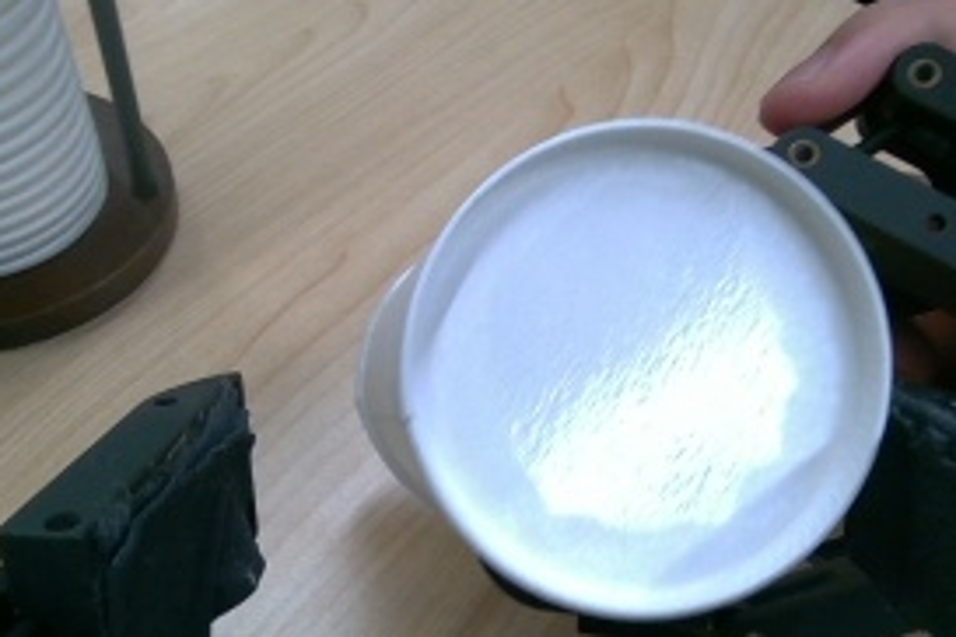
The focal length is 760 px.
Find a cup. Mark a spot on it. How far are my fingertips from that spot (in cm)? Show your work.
Where the fingertips would meet: pixel (540, 457), depth ≈ 11.4 cm
Cup: pixel (628, 365), depth ≈ 8.7 cm
Ahead = object depth - fingertip depth = 8.7 - 11.4 = -2.7 cm
Right of the fingertips ≈ 0.8 cm
Down from the fingertips ≈ -1.2 cm
Straight-line distance = √(ahead² + right² + down²) = √((-2.7)² + 0.8² + (-1.2)²) = 3.1 cm
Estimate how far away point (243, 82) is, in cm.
28.8
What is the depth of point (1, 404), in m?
0.20
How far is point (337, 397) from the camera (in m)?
0.22
